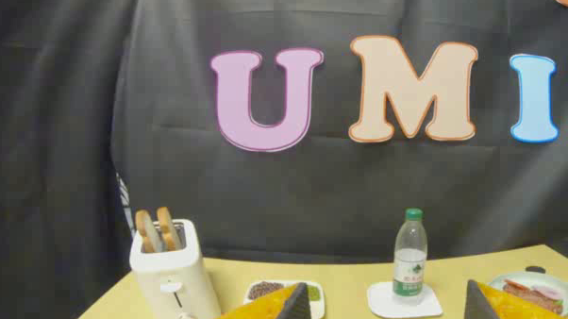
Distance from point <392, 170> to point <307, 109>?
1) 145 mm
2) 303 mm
2) 303 mm
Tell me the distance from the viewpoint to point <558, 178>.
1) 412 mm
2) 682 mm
2) 682 mm
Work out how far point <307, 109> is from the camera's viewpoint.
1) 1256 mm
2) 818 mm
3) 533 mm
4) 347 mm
2) 818 mm
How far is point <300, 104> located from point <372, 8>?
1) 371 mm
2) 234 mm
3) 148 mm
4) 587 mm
1) 371 mm
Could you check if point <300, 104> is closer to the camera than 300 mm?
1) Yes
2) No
2) No
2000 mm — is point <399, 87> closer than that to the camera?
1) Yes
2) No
1) Yes
